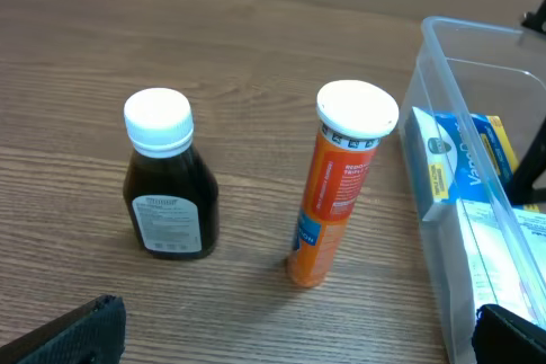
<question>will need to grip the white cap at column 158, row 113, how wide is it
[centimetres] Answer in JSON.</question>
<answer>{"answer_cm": 2.9}</answer>
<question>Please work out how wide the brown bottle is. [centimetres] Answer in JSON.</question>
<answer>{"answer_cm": 4.2}</answer>
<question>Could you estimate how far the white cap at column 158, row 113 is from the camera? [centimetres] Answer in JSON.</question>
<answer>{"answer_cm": 16.5}</answer>
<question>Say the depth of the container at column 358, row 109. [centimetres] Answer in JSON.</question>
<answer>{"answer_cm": 14.4}</answer>
